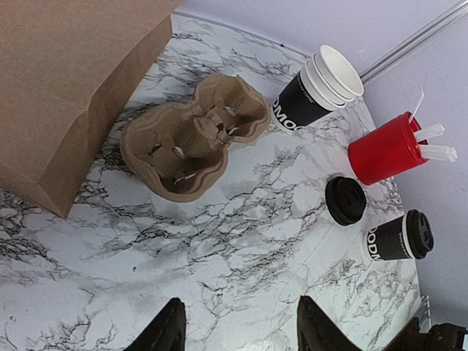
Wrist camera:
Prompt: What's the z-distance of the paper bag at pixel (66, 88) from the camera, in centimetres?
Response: From the lens, the paper bag at pixel (66, 88) is about 13.3 centimetres away.

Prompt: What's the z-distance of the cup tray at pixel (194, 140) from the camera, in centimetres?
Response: From the lens, the cup tray at pixel (194, 140) is about 28.0 centimetres away.

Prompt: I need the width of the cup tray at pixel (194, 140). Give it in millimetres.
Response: The real-world width of the cup tray at pixel (194, 140) is close to 97 millimetres.

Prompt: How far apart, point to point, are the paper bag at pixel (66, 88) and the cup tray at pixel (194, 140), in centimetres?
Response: The distance from the paper bag at pixel (66, 88) to the cup tray at pixel (194, 140) is 16.2 centimetres.

